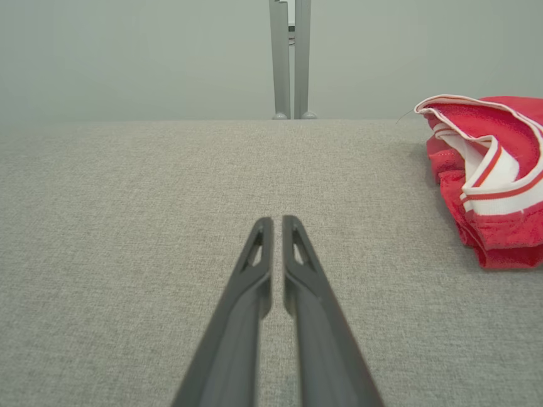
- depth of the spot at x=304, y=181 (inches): 11.3
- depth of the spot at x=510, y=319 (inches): 7.2
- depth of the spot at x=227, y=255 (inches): 8.8
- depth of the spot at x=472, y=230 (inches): 8.4
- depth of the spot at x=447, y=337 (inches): 6.9
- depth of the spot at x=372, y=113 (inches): 27.8
